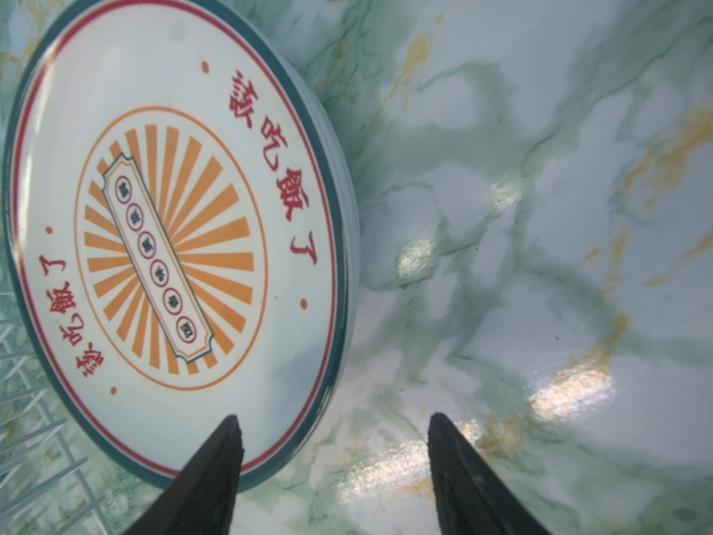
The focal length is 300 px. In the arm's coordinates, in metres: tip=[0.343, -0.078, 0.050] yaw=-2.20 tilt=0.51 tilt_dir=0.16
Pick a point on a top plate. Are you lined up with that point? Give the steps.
Top plate: at (168, 232)
Where the gripper would land: (364, 370)
Offset right in the image ≈ -0.078 m
Offset up in the image ≈ 0.057 m
Image right, in the arm's axes = (cos(yaw), sin(yaw)) = (cos(-2.20), sin(-2.20)) = (-0.589, -0.808)
Image up, in the arm's axes = (-sin(yaw), cos(yaw)) = (0.808, -0.589)
Move = offset right · image right + offset up · image up = -0.078 · (-0.589, -0.808) + 0.057 · (0.808, -0.589) = (0.092, 0.029) m
New position = tip + move = (0.343, -0.078) + (0.092, 0.029) = (0.435, -0.049) m
Length of the move = √(0.092² + 0.029²) = 0.096 m
Lined up (within 0.02 m)? 0.096 ≥ 0.02, so no
